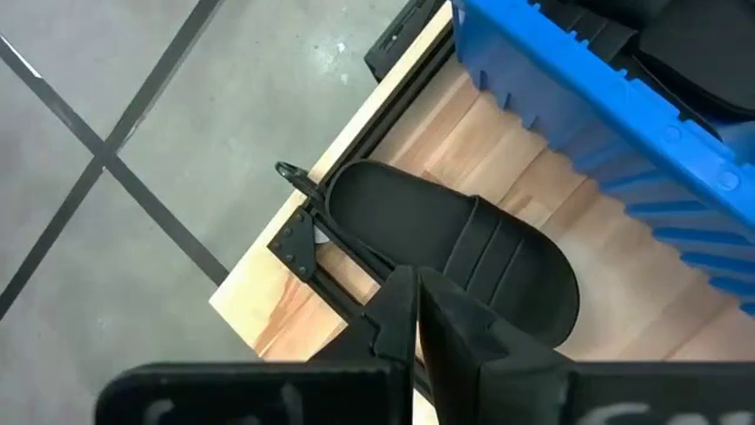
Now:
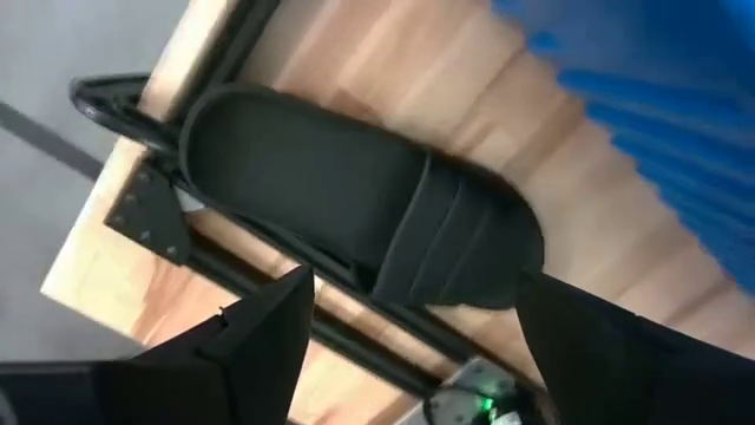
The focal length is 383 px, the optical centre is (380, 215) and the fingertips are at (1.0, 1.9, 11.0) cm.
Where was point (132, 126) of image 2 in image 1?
[304, 183]
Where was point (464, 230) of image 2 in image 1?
[504, 254]
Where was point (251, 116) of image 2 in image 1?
[371, 179]
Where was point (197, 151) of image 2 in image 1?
[335, 197]
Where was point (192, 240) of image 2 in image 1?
[316, 265]
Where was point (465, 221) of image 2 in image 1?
[504, 246]
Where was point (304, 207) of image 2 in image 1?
[394, 236]
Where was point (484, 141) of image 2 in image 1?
[524, 207]
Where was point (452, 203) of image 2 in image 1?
[494, 232]
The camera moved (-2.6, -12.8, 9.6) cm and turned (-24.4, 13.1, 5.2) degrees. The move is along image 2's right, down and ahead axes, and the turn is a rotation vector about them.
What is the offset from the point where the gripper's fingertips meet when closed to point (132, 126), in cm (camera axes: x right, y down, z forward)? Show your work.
Match in image 1: (304, 183)
Lens distortion: small
Corrected for the turn = (304, 183) rotated by (24.4, -13.1, -5.2) degrees = (175, 3)
Parallax in y = 3 - 126 = -123 px
Pixels from centre = 3 - 215 = -212 px
Depth = (focal length * move down - pixels from centre * move ahead) / parallax = (383 * (-12.8) - (-212) * 9.6) / (-123) = (-4902.4 - (-2035.2)) / (-123) = -2867.2 / (-123) = 23.3 cm
Right of the camera ~ -15.3 cm
Down from the camera ~ -5.5 cm
From the fingertips = (right, down, depth) - fingertips = (-15.3, -5.5, 23.3) - (1.0, 1.9, 11.0) = (-16.3, -7.4, 12.3) cm
Between the fingers? no
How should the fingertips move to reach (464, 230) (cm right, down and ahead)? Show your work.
Match in image 1: (504, 254)
Lens distortion: small
Corrected for the turn = (504, 254) rotated by (24.4, -13.1, -5.2) degrees = (411, 80)
Parallax in y = 80 - 230 = -150 px
Pixels from centre = 80 - 215 = -135 px
Depth = (focal length * move down - pixels from centre * move ahead) / parallax = (383 * (-12.8) - (-135) * 9.6) / (-150) = (-4902.4 - (-1296)) / (-150) = -3606.4 / (-150) = 24.0 cm
Right of the camera = (x - centre x) * depth / focal length = (464 - 380) * 24.0 / 383 = 5.3 cm
Down from the camera = (y - centre y) * depth / focal length = (230 - 215) * 24.0 / 383 = 0.9 cm
From the fingertips = (right, down, depth) - fingertips = (5.3, 0.9, 24.0) - (1.0, 1.9, 11.0) = (4.3, -1.0, 13.0) cm
Between the fingers? no
